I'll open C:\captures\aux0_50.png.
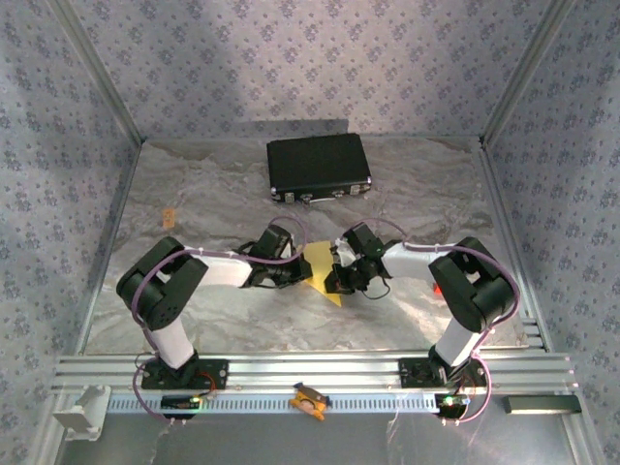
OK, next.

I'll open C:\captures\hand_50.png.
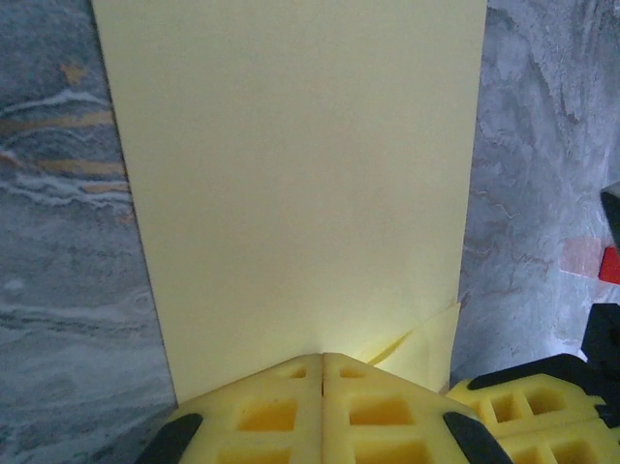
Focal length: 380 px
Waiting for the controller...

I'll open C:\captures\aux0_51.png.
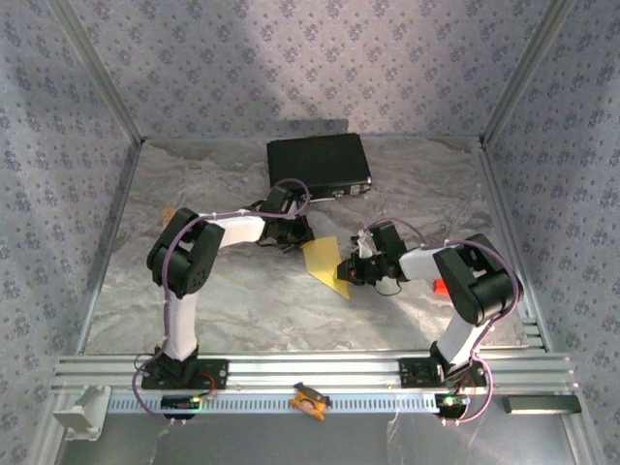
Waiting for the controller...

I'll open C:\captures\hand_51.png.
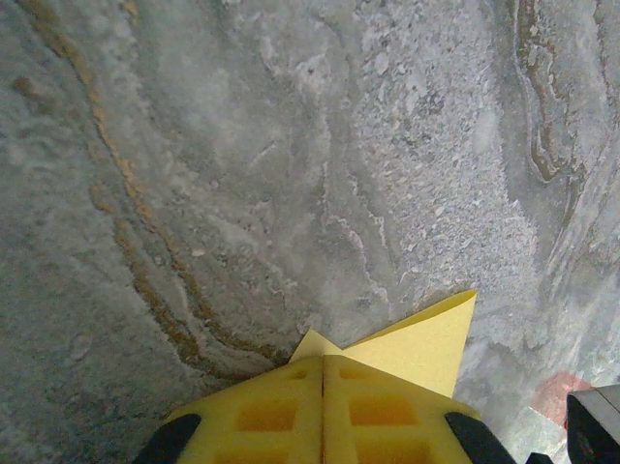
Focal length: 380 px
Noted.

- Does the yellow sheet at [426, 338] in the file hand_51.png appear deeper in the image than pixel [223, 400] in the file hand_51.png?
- Yes.
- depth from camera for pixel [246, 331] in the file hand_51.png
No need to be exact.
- ~0.08 m.
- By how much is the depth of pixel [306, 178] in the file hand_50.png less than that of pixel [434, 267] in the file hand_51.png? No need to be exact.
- 0.03 m.
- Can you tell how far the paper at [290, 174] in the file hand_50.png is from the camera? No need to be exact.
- ~0.08 m.
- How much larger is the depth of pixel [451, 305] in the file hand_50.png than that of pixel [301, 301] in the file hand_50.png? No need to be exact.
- ~0.05 m.
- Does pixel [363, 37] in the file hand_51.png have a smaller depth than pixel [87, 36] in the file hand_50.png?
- No.
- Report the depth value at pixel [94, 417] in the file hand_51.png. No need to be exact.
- ~0.06 m.
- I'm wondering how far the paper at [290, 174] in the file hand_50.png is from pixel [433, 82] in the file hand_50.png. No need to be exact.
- ~0.05 m.
